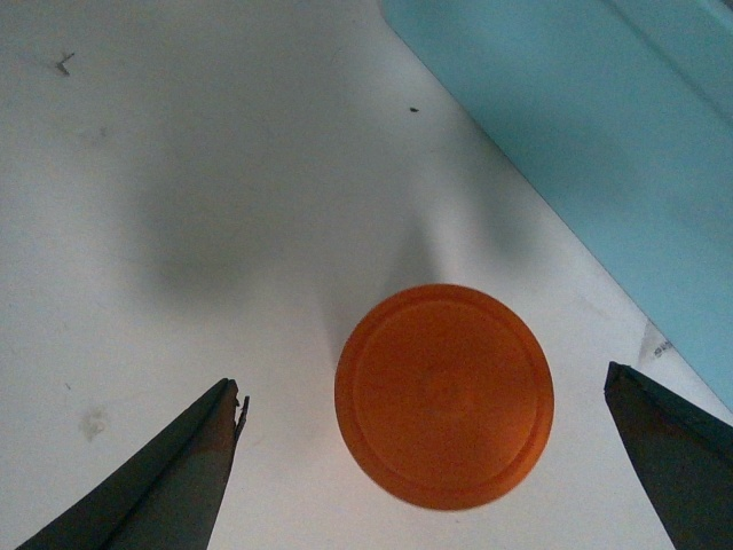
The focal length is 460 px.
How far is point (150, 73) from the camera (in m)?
0.20
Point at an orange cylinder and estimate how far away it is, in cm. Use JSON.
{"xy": [444, 397], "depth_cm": 8.9}
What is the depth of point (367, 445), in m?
0.09
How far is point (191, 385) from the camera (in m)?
0.16
